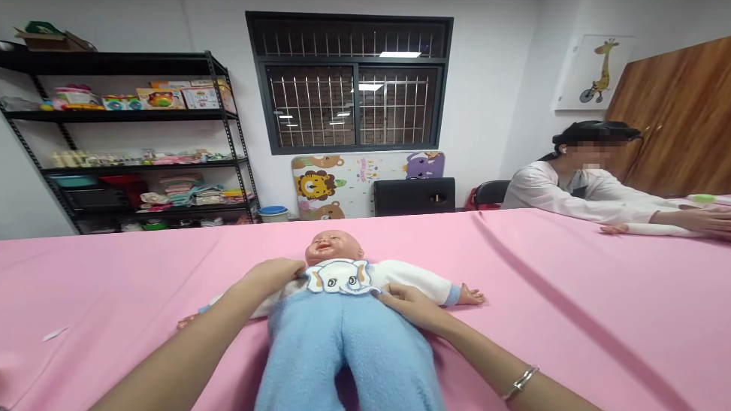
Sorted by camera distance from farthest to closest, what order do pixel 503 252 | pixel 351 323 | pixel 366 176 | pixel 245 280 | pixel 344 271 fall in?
pixel 366 176 → pixel 503 252 → pixel 344 271 → pixel 245 280 → pixel 351 323

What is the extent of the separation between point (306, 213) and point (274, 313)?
2091 millimetres

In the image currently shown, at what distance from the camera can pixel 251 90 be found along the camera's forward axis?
2.037 metres

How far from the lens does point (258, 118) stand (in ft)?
6.805

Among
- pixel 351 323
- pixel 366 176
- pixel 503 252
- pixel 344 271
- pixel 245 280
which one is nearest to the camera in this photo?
pixel 351 323

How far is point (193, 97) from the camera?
170.4 centimetres

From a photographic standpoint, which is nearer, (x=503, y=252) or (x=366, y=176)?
(x=503, y=252)

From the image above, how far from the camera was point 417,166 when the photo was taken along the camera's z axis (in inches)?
100.65

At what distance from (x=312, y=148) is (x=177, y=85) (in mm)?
1157

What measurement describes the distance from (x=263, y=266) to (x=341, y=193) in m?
2.082

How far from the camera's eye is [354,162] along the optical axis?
231.3cm

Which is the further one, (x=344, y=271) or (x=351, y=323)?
(x=344, y=271)

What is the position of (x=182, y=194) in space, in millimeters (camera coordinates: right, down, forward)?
(-1733, -141, 2151)

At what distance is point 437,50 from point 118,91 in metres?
2.641

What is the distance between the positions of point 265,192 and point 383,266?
2.195 meters

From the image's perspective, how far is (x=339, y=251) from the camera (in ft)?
1.433

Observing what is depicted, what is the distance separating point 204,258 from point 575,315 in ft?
2.507

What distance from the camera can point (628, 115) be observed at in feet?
7.464

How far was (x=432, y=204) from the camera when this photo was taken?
267.6cm

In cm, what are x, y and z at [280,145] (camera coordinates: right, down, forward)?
(-79.7, -73.6, 221.0)

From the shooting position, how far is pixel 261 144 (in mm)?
2137

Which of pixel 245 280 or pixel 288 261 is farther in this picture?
pixel 288 261

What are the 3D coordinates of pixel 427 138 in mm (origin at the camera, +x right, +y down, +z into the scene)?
(626, -899, 2528)
